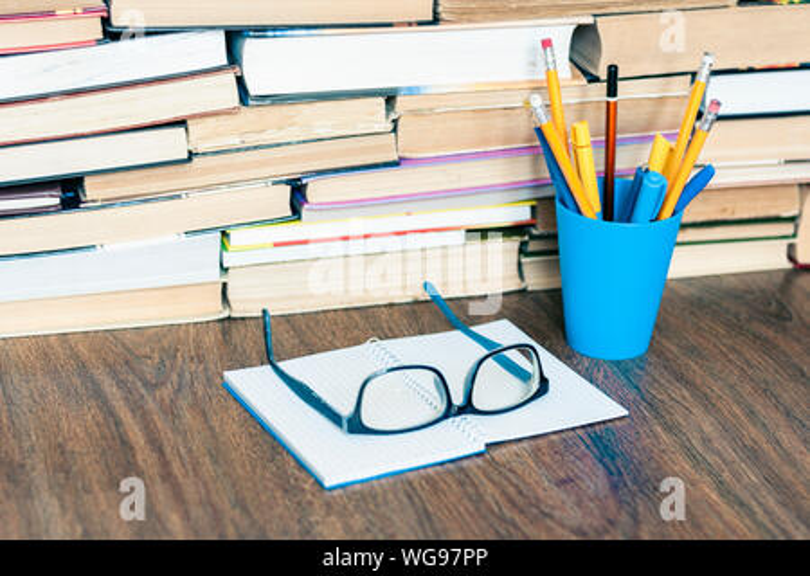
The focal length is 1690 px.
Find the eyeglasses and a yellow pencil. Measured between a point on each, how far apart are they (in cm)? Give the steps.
Eyeglasses: at (429, 384), depth: about 104.2 cm
Yellow pencil: at (690, 117), depth: about 107.4 cm
Gap in the image plane: about 23.6 cm
Depth gap = 107.4 - 104.2 = 3.2 cm
Total distance = sqrt(gap in the image plane^2 + depth gap^2) = sqrt(23.6^2 + 3.2^2) = 23.8 cm
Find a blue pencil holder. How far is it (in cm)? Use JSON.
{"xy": [612, 279], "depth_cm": 107.8}
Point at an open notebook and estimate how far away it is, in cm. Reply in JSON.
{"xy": [420, 443], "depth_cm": 98.5}
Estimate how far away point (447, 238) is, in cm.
116.5
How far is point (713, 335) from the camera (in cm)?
113.7
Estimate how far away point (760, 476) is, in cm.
97.3
